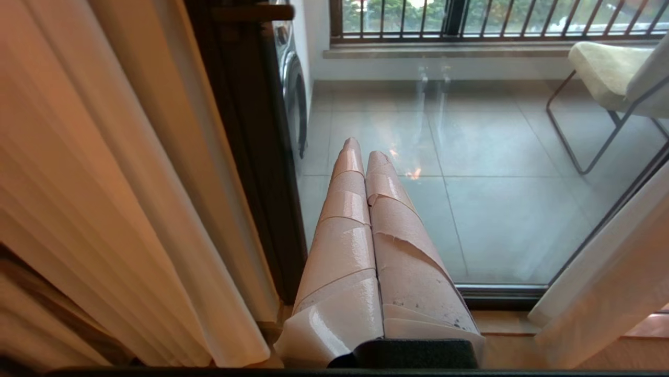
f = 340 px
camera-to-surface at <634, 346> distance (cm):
109.9
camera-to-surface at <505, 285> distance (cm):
115.4
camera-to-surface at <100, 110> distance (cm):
38.1
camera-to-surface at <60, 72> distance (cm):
34.7
